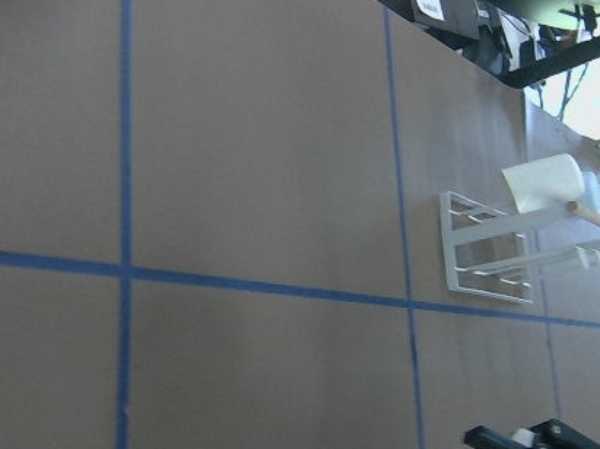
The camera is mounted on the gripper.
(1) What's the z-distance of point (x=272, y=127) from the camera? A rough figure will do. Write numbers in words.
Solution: sixty-eight centimetres
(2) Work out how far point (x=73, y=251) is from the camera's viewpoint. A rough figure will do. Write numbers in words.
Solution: forty-eight centimetres
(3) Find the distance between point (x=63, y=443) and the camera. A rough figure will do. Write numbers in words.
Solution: forty-four centimetres
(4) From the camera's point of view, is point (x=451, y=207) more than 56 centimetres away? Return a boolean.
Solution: true
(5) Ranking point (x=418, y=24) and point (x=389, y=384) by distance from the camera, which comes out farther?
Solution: point (x=418, y=24)
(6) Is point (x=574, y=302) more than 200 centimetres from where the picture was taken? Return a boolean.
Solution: false
